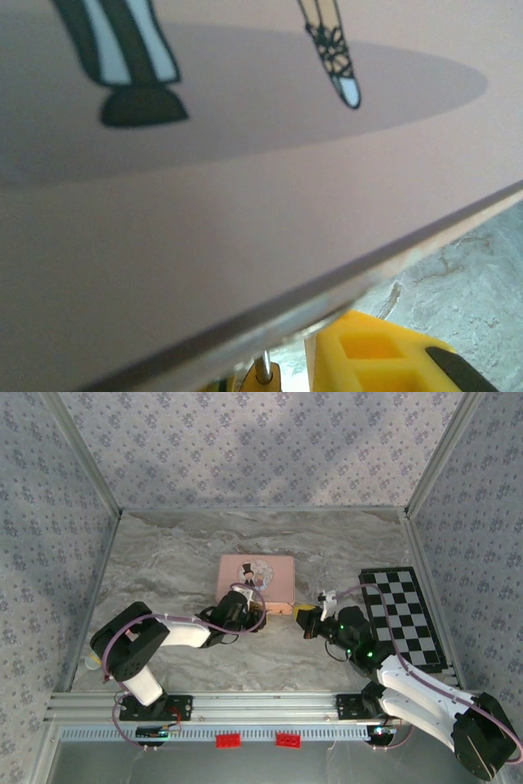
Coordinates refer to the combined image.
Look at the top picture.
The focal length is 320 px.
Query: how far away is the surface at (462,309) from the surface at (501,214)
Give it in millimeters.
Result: I'd say 88 mm.
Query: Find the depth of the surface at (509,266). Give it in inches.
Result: It's roughly 8.4 in from the lens.
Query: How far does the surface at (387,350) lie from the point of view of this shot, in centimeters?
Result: 6.5 cm or so.
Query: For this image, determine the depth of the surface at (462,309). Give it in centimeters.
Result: About 17.8 cm from the camera.
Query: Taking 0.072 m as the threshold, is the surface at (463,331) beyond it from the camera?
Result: Yes.
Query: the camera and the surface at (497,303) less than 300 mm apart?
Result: Yes.
